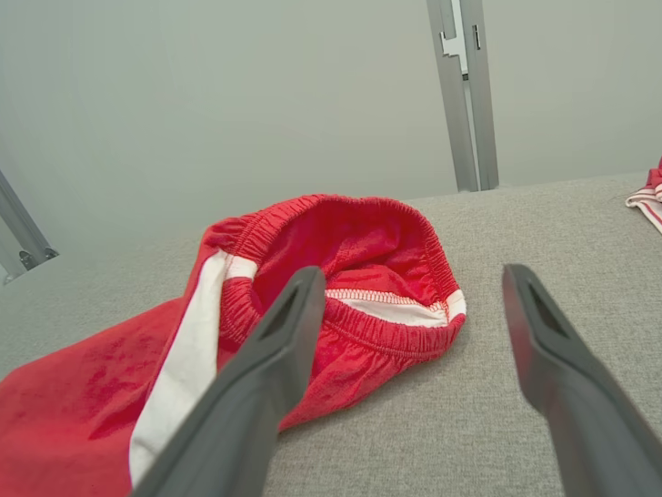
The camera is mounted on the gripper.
Input: How far are the spot at pixel (495,278) and the garment at (205,355) from each other?
Output: 19.8 cm
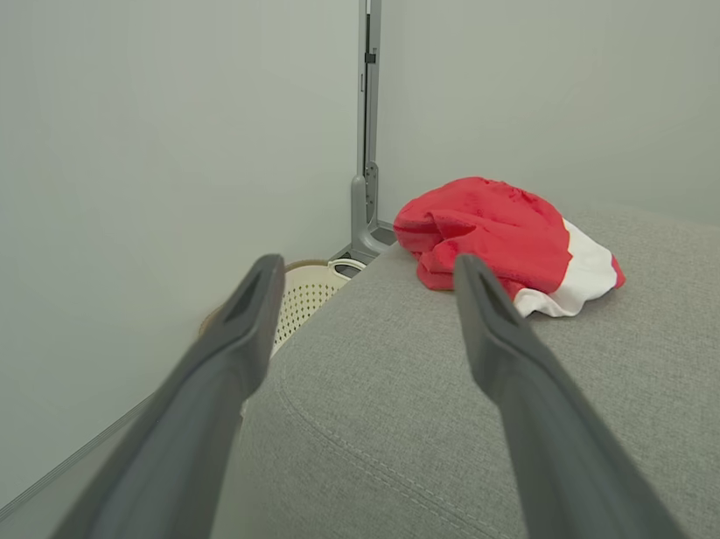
Input: How far are the garment at (494,237) and the spot at pixel (407,100) from each other?
Output: 66.1 cm
